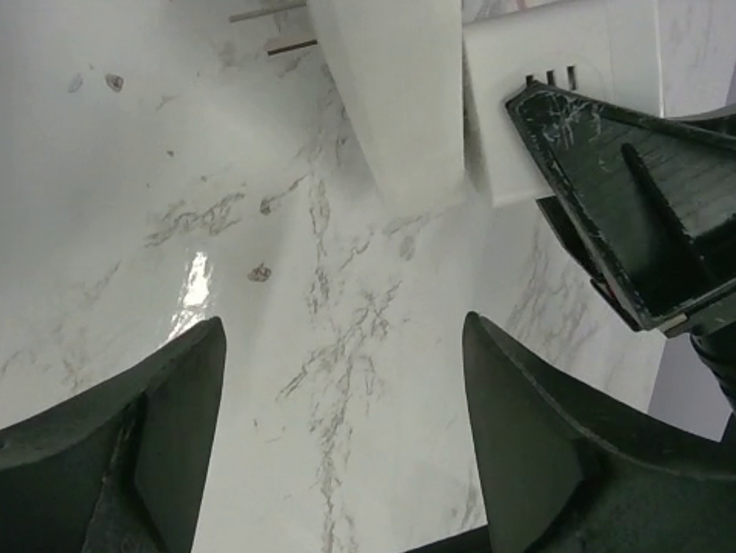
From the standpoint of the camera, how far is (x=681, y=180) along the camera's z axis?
0.185 metres

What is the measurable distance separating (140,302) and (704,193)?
0.179 meters

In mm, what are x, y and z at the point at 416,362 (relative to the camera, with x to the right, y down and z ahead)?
(26, 46, 326)

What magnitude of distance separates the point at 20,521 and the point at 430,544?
1.206ft

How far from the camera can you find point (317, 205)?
9.57 inches

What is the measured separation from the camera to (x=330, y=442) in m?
0.283

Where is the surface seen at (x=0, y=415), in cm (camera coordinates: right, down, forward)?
(-10.3, 3.9, 16.5)

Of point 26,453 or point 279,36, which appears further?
point 279,36

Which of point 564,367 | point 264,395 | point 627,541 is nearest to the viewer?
point 627,541

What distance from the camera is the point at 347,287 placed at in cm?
26.9

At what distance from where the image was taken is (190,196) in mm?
197

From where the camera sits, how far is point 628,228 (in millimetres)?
191

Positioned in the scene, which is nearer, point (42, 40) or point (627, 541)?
point (627, 541)

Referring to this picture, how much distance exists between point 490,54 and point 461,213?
153 millimetres

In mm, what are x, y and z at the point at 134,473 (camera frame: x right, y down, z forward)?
(-34, 28, 86)

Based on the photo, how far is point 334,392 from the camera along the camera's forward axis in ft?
0.912

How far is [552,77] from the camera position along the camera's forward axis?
0.606 feet

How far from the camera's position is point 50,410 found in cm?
8.8

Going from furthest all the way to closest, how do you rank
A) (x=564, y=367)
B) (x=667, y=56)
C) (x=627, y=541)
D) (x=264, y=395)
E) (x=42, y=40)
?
(x=667, y=56)
(x=564, y=367)
(x=264, y=395)
(x=42, y=40)
(x=627, y=541)

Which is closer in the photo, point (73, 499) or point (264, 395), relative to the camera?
point (73, 499)

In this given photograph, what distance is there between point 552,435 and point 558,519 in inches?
0.44

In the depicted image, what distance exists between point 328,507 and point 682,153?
0.712 ft

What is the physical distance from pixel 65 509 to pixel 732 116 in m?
0.271
